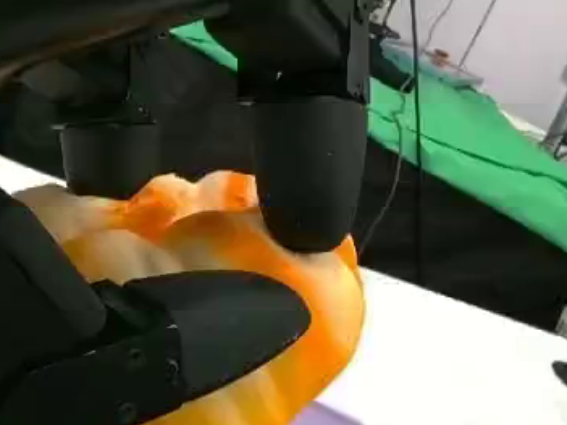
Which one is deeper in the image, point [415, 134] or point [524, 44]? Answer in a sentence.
Point [524, 44] is further away.
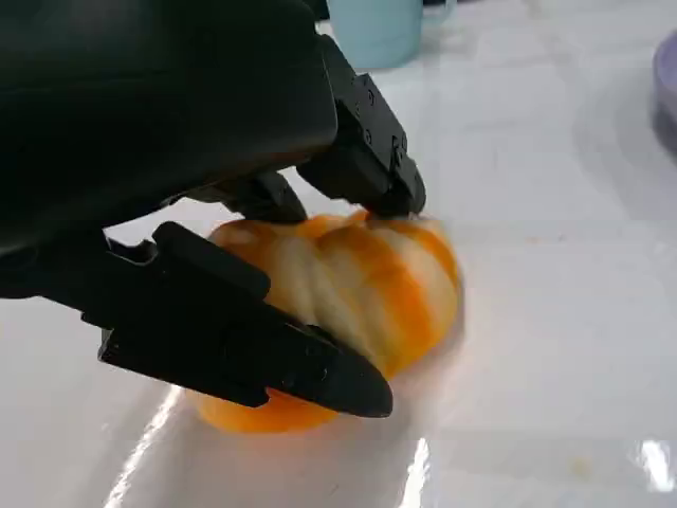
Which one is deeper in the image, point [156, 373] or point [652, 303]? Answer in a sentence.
Point [652, 303] is further away.
